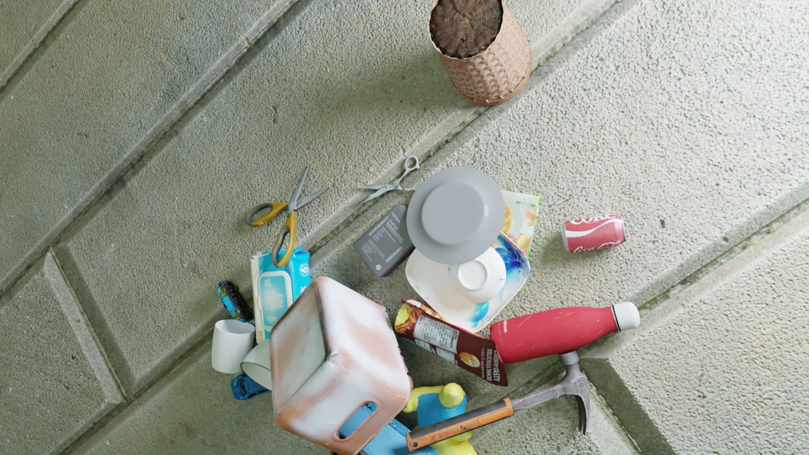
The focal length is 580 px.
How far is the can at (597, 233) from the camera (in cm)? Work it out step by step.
Opposite edges: (562, 237), (624, 228)
True span parallel to the image plane ≈ 10.3 cm
Span in pixels = √((624 - 562)² + (237 - 228)²) = 63 px
Distance from the camera = focal length · true span / span in pixels = 580 · 10.3 / 63 = 94.8 cm
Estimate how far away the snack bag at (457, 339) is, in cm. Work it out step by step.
Opposite edges: (396, 316), (507, 377)
True span parallel to the image plane ≈ 21.9 cm
Span in pixels = √((507 - 396)² + (377 - 316)²) = 127 px
Distance from the camera = focal length · true span / span in pixels = 580 · 21.9 / 127 = 100.0 cm
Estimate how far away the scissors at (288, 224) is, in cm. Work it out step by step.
Opposite edges: (245, 219), (309, 169)
True span parallel to the image plane ≈ 16.2 cm
Span in pixels = √((309 - 245)² + (219 - 169)²) = 81 px
Distance from the camera = focal length · true span / span in pixels = 580 · 16.2 / 81 = 116.0 cm
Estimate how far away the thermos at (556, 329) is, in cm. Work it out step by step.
Opposite edges: (494, 344), (639, 314)
True span parallel to the image plane ≈ 24.5 cm
Span in pixels = √((639 - 494)² + (344 - 314)²) = 148 px
Distance from the camera = focal length · true span / span in pixels = 580 · 24.5 / 148 = 96.0 cm
